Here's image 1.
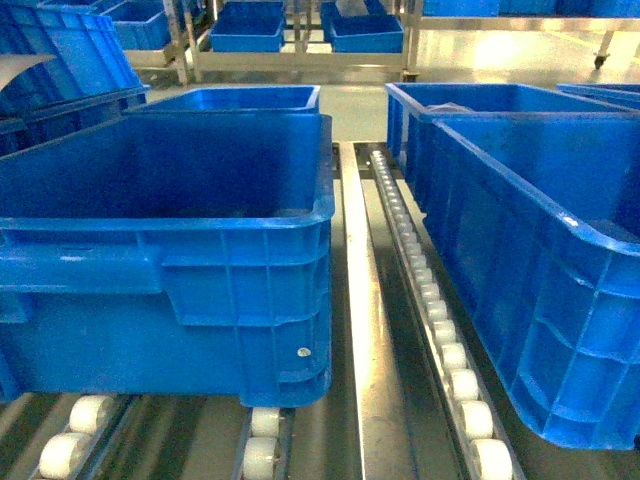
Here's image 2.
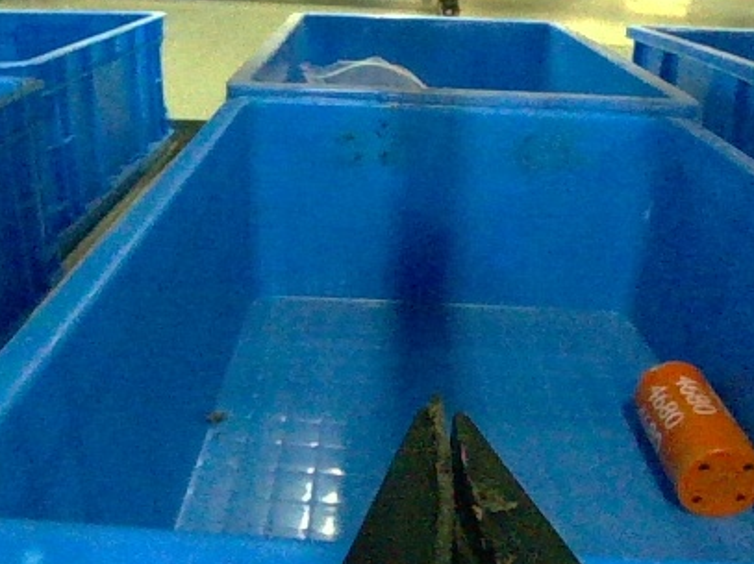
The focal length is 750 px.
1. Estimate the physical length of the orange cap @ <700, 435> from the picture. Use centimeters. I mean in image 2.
approximately 9 centimetres
